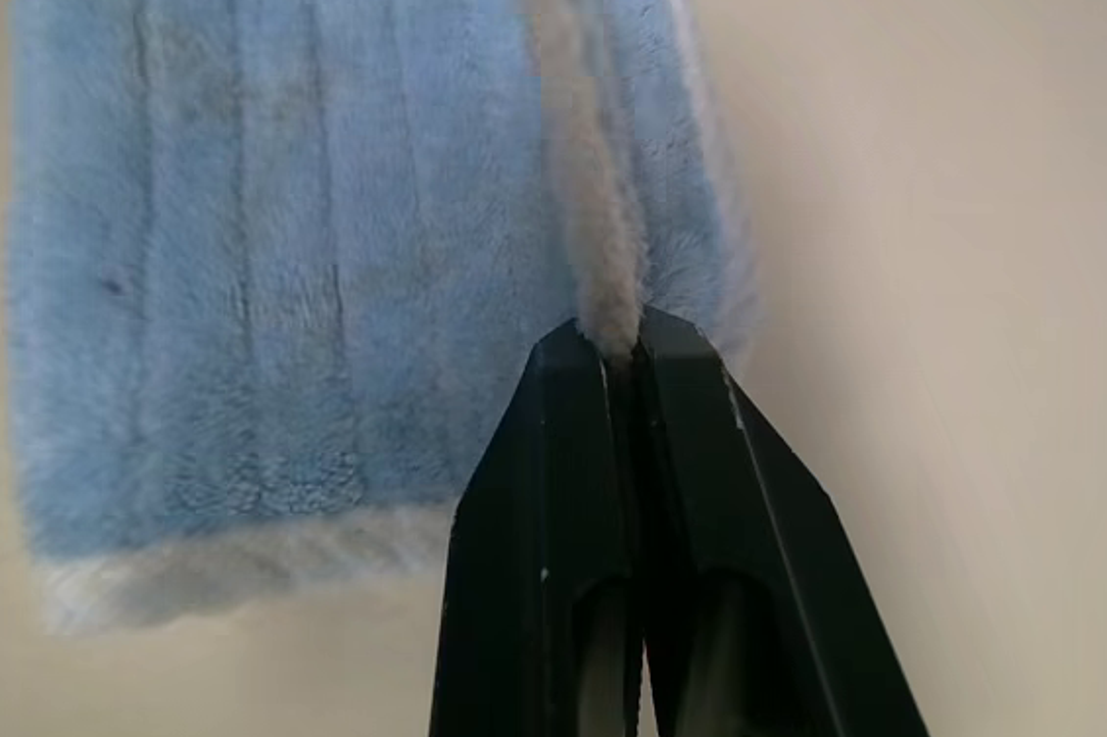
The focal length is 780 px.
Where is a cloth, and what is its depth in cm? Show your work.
Location: (365, 118)
Opposite edges: (10, 228), (743, 228)
Size in pixels = 743 − 10 = 733 px
Physical size ≈ 10.5 cm
Depth = focal length × physical size / size in pixels = 780 × 10.5 / 733 = 11.2 cm
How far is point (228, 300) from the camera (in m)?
0.102
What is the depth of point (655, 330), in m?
0.080
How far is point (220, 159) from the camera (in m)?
0.110
